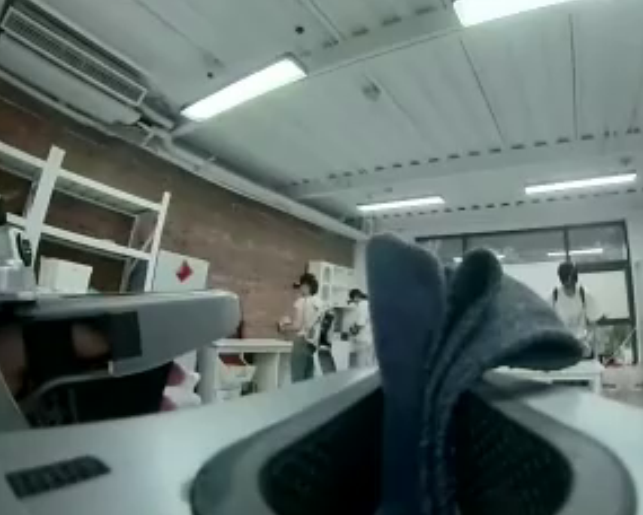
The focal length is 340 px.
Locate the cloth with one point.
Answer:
[429,353]

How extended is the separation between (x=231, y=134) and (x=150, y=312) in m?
3.861

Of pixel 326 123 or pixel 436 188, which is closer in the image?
pixel 326 123

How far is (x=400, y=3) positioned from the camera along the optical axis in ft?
5.301

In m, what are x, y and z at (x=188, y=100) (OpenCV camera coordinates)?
(-1.319, -1.415, 3.050)

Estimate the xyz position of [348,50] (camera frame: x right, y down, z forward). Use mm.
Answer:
(117, -1322, 1959)

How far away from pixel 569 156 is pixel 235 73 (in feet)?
10.421

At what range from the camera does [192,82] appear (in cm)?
275.4

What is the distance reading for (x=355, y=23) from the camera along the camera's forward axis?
6.071 feet

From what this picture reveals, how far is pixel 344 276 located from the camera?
5.688 m

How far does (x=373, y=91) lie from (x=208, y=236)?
2.575 meters

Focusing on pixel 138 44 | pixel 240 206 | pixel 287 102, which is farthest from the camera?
pixel 240 206

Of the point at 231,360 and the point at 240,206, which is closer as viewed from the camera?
the point at 231,360

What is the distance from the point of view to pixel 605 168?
9.490 feet

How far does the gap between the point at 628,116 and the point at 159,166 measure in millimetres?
4693

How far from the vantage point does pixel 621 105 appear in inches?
74.76

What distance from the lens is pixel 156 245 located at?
2948 mm

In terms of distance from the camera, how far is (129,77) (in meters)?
2.504
